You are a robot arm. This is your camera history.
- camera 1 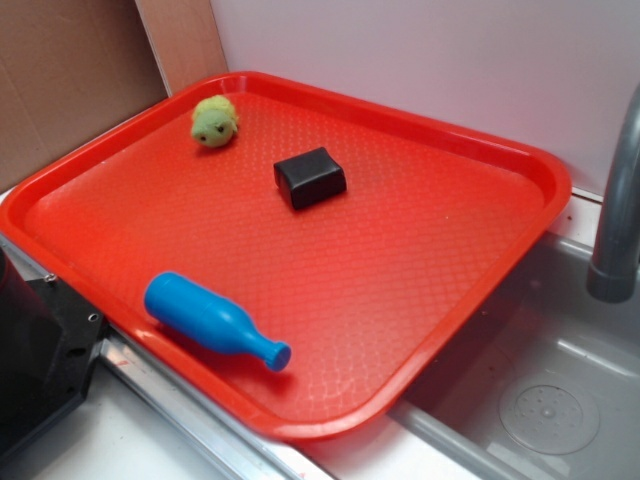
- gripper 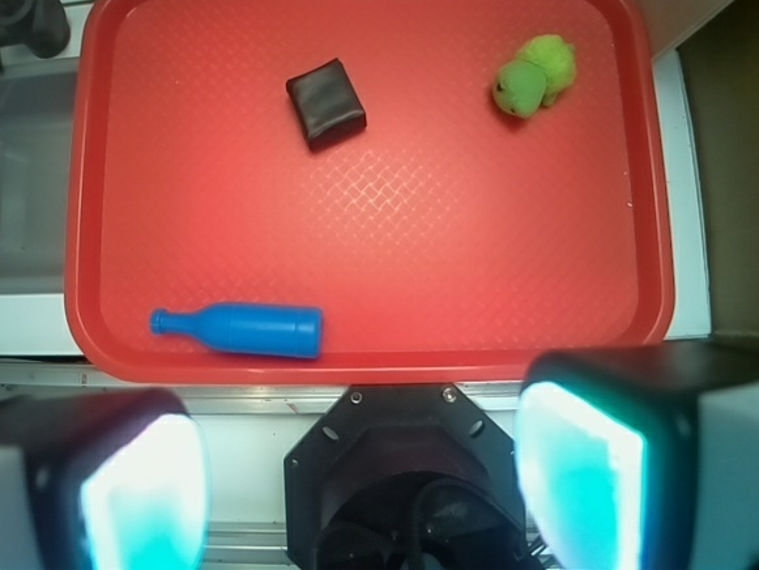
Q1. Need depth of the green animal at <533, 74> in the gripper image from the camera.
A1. Judging by eye, the green animal at <533, 74> in the gripper image is 27.9 centimeters from the camera.

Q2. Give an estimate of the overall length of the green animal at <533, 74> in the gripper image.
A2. In real life, the green animal at <533, 74> in the gripper image is about 6.5 centimeters long.

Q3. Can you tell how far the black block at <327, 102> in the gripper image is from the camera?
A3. Along the camera's viewing axis, the black block at <327, 102> in the gripper image is 28.3 centimeters out.

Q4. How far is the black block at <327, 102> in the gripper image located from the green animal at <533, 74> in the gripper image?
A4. As the crow flies, the black block at <327, 102> in the gripper image to the green animal at <533, 74> in the gripper image is 13.8 centimeters.

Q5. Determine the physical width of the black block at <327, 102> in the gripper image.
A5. The black block at <327, 102> in the gripper image is approximately 4.1 centimeters in width.

